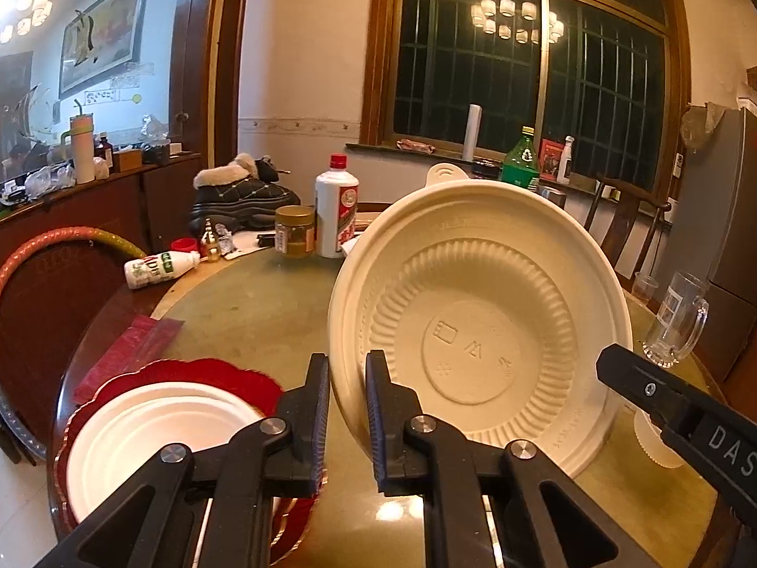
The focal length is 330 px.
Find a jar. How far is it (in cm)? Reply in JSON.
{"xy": [295, 221], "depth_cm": 56.4}
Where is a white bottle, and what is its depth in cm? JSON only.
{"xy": [336, 187], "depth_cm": 55.1}
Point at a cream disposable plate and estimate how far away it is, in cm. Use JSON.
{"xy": [490, 303], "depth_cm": 16.4}
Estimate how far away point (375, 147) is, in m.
1.67
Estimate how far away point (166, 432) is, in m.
0.19
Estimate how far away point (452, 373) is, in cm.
15.4
